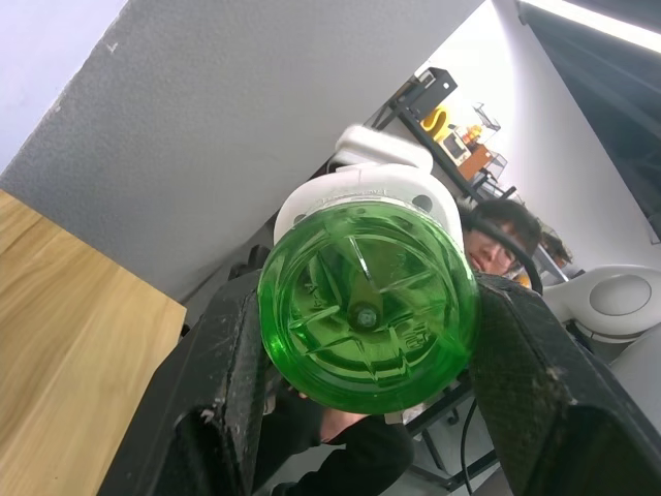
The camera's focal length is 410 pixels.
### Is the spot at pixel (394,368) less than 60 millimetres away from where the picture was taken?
no

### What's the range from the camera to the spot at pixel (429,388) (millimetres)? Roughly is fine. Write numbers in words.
eighty-five millimetres

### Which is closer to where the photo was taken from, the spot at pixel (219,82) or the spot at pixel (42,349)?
the spot at pixel (42,349)

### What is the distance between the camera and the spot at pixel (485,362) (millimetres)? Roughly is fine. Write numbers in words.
eighty-three millimetres

